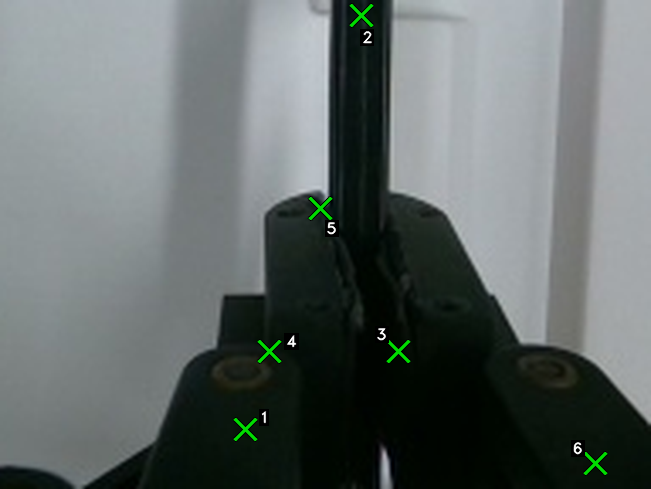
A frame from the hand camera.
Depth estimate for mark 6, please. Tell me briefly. Depth: 6 cm.
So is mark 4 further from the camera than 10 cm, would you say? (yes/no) No.
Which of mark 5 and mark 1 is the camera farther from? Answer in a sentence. Mark 5 is the farther one.
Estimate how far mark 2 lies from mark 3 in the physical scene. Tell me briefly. Approximately 4 cm.
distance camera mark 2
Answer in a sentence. Mark 2 sits about 9 cm away.
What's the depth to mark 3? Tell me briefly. Around 8 cm.
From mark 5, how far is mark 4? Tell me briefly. Roughly 4 cm in a straight line.
